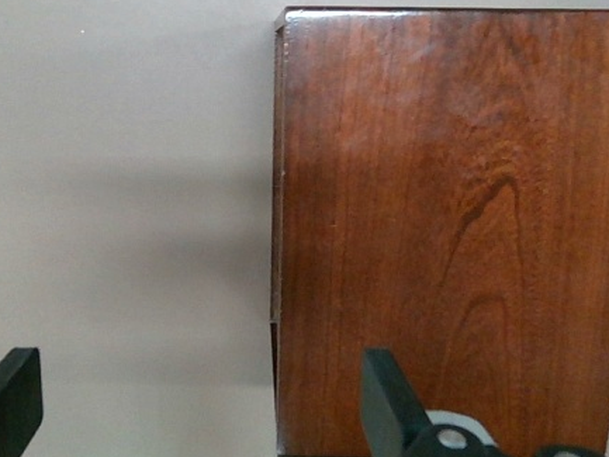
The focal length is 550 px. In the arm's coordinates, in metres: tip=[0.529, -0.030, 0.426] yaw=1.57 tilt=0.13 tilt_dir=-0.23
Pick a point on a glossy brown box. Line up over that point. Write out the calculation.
Glossy brown box: pixel (462, 151)
Where the gripper would land: (238, 127)
Gap right in the image ≈ 0.159 m
Gap up in the image ≈ 0.016 m, ignoring height (the point only appears below the landing spot because of the viewpoint)
Image right, in the arm's axes = (cos(yaw), sin(yaw)) = (cos(1.57), sin(1.57)) = (0.001, 1.000)
Image up, in the arm's axes = (-sin(yaw), cos(yaw)) = (-1.000, 0.001)
Move = gap right * image right + gap up * image up = 0.159 * (0.001, 1.000) + 0.016 * (-1.000, 0.001) = (-0.016, 0.159) m
Target = tip + move = (0.529, -0.030) + (-0.016, 0.159) = (0.513, 0.129) m
Length of the move = sqrt((-0.016)^2 + 0.159^2) = 0.160 m
Lined up to begin with (within 0.02 m)? 0.160 >= 0.02, so no
